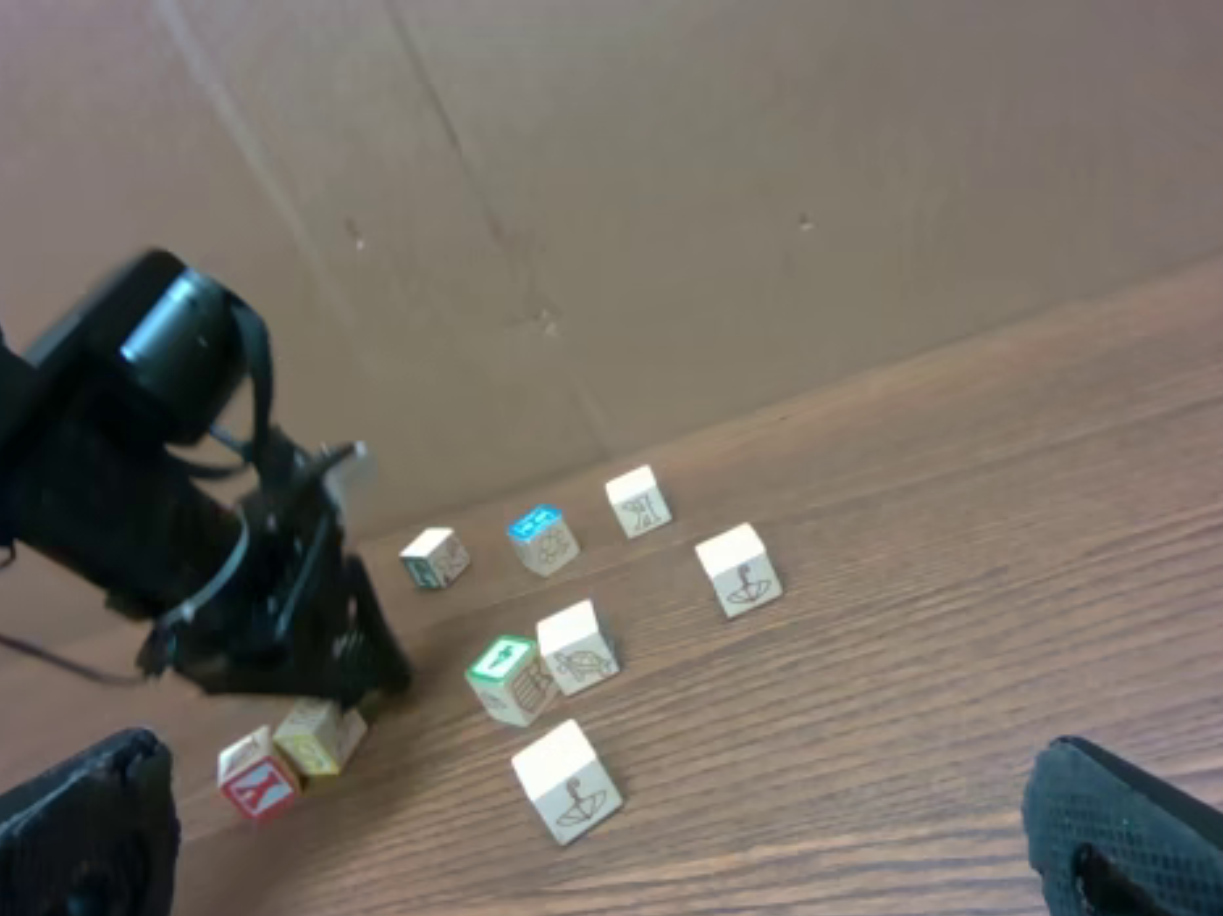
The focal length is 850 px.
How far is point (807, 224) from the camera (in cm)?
55.5
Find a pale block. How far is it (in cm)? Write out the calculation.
Position in the image: (568, 786)
Endpoints: (538, 740), (595, 825)
Size in the image = sqrt((595 - 538)**2 + (825 - 740)**2) = 102 px
Real size ~ 4.0 cm
Distance = focal length * real size / size in the image = 850 * 4.0 / 102 = 33.3 cm
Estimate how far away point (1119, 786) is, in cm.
8.0
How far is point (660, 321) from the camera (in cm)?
60.0
